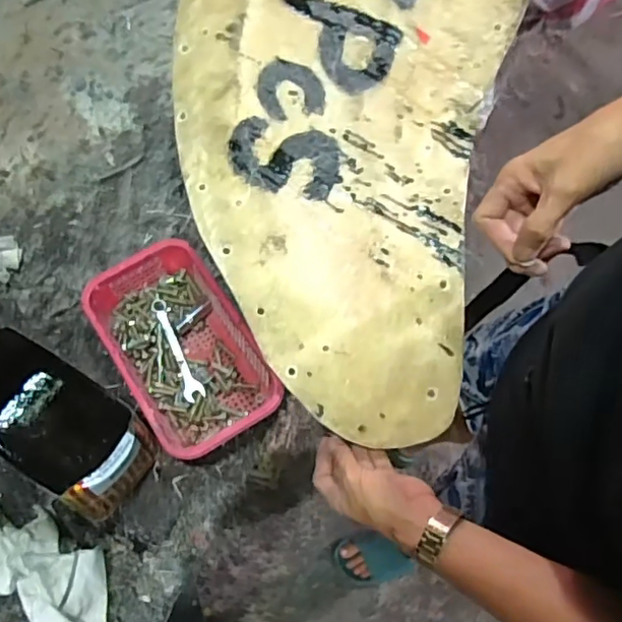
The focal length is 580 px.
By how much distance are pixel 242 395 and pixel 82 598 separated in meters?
0.250

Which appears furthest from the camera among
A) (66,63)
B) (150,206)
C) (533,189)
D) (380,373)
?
(66,63)

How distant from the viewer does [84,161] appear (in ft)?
2.423

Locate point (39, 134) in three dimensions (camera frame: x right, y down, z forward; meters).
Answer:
(-0.341, -0.213, 0.751)

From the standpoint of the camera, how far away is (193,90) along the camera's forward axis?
63.6cm

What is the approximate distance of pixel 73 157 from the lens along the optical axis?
740 mm

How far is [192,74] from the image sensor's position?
0.641m

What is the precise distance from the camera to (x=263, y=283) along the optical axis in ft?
1.837

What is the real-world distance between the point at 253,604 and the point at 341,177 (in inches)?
39.92

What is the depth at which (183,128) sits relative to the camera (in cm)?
63.7

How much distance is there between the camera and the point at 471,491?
622 mm

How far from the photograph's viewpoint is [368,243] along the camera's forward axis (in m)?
0.585

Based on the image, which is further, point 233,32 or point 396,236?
point 233,32

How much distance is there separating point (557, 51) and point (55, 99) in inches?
63.69

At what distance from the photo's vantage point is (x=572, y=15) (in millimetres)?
1578

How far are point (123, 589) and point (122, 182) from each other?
0.474 metres

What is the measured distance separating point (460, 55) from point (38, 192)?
0.505 meters

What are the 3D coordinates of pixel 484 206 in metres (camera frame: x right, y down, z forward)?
(0.131, -0.075, 0.476)

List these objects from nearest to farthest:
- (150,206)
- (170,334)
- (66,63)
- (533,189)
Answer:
(533,189), (170,334), (150,206), (66,63)

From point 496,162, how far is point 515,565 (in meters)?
1.472

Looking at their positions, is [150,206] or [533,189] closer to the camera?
[533,189]

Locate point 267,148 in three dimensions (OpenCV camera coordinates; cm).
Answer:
(-4.6, -15.6, 61.4)
